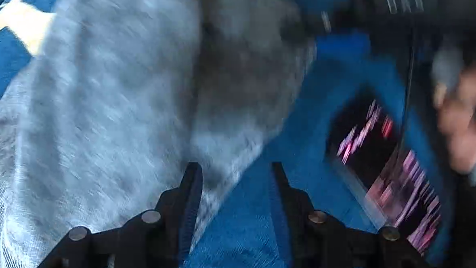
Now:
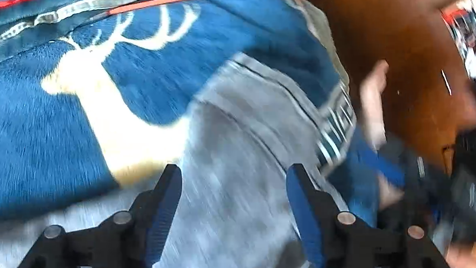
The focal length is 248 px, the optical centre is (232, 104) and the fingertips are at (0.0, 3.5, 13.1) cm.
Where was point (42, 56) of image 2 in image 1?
out of view
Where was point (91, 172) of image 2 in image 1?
[19, 63]
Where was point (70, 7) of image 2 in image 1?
out of view
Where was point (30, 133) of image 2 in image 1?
out of view
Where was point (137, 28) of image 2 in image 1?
out of view
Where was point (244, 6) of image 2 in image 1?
out of view
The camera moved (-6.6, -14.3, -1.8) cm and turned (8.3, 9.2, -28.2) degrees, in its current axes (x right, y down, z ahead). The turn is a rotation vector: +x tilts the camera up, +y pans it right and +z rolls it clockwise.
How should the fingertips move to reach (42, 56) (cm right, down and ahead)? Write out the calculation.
Match in image 1: out of view, so can't triangulate
Depth by eye ≈ 14.6 cm
Right of the camera ≈ -14.5 cm
Down from the camera ≈ -3.7 cm
From the fingertips = (right, down, depth) - fingertips = (-14.5, -3.7, 14.6) - (0.0, 3.5, 13.1) = (-14.5, -7.2, 1.5) cm
Between the fingers? no
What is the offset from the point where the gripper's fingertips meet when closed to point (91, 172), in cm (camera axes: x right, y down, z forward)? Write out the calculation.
Match in image 1: (19, 63)
Lens distortion: too large to triangulate
Depth by eye ≈ 14.6 cm
Right of the camera ≈ -9.7 cm
Down from the camera ≈ 4.7 cm
From the fingertips = (right, down, depth) - fingertips = (-9.7, 4.7, 14.6) - (0.0, 3.5, 13.1) = (-9.7, 1.2, 1.5) cm
Between the fingers? no
